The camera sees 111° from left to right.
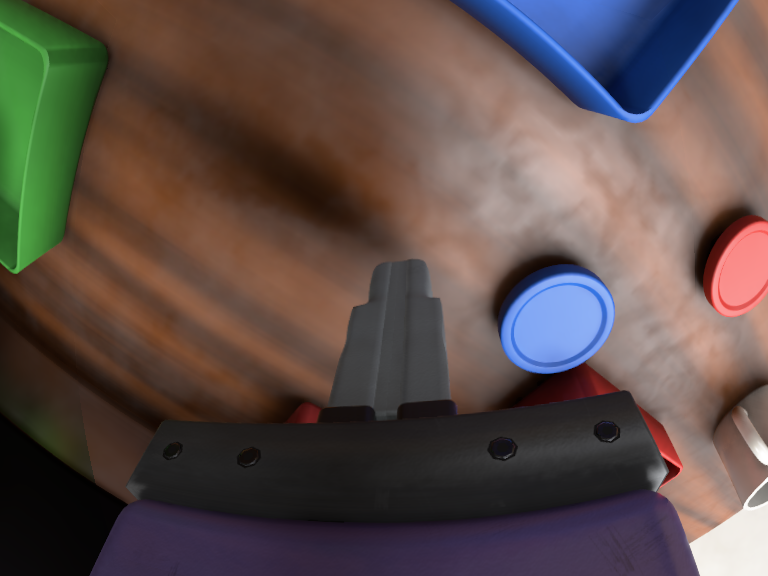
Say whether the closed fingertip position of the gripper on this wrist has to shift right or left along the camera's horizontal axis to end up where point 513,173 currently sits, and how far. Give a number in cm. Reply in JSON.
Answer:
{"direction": "right", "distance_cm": 4.8}

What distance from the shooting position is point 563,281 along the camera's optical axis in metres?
0.165

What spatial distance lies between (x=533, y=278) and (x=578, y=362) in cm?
5.8

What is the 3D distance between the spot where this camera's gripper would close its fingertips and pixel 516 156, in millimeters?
76

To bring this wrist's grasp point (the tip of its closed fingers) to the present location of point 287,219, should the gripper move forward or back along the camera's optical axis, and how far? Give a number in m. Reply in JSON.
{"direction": "forward", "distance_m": 0.026}

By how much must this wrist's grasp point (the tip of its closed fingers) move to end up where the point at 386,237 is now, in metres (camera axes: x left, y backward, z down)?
(0.007, -0.027, -0.025)

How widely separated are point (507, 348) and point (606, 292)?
0.056 m

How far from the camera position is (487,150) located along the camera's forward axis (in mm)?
157

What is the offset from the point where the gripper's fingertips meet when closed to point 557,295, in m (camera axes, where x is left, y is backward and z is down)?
(-0.072, -0.018, 0.002)

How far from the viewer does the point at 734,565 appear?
3.027ft

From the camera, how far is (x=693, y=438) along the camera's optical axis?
0.813ft

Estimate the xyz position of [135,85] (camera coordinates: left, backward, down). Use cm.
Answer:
(11.9, -14.7, -9.7)

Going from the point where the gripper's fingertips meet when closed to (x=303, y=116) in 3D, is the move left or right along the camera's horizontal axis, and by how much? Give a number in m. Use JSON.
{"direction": "left", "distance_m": 0.042}

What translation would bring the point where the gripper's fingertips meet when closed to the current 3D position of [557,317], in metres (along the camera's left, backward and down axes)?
(-0.075, -0.024, 0.012)

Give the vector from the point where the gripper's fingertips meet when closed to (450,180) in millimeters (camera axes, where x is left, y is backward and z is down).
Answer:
(-21, -12, -48)

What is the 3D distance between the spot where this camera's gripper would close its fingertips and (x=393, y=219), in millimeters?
40

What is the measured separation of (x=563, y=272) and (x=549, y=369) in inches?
2.23

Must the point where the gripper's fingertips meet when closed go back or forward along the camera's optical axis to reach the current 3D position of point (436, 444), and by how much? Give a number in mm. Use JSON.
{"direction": "back", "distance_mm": 93}

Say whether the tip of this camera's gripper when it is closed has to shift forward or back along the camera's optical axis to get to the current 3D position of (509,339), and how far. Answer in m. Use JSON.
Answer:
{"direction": "forward", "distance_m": 0.030}

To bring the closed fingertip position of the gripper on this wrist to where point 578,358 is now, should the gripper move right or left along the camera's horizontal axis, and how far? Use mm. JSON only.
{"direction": "right", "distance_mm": 93}
